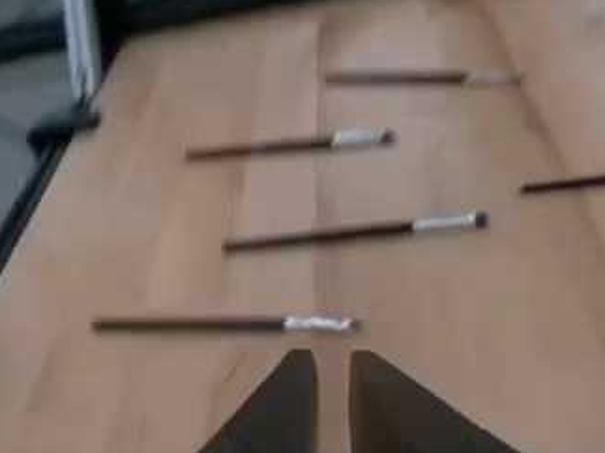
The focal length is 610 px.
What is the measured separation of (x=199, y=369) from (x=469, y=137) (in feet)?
0.709

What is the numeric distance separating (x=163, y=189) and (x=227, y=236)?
74mm

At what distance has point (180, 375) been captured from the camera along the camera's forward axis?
0.910 ft

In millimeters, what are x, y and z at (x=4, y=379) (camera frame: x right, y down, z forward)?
(-151, 77, 296)

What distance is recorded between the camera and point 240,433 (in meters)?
0.070

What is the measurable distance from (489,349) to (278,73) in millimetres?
306

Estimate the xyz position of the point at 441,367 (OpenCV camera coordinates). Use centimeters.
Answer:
(5.8, 6.0, 25.5)

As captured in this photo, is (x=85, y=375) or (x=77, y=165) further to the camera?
(x=77, y=165)

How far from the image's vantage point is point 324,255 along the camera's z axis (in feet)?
1.054

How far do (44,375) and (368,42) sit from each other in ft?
1.161

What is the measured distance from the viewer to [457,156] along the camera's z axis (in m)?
0.365

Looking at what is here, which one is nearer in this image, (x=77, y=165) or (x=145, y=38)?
(x=77, y=165)

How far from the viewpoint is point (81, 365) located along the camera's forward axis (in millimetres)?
293

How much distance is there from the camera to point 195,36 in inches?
23.04

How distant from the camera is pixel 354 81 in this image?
0.459 meters

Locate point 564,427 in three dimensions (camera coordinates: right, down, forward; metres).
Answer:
(0.098, 0.076, 0.225)

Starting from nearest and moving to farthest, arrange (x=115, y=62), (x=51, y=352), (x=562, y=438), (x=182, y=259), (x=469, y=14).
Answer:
(x=562, y=438), (x=51, y=352), (x=182, y=259), (x=469, y=14), (x=115, y=62)

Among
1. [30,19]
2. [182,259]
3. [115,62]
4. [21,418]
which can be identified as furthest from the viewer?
[30,19]

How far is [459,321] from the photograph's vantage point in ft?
0.894

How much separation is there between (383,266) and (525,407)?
99mm

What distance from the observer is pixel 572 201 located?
318mm

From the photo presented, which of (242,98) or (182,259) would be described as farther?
(242,98)

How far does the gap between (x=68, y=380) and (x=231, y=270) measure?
3.92 inches
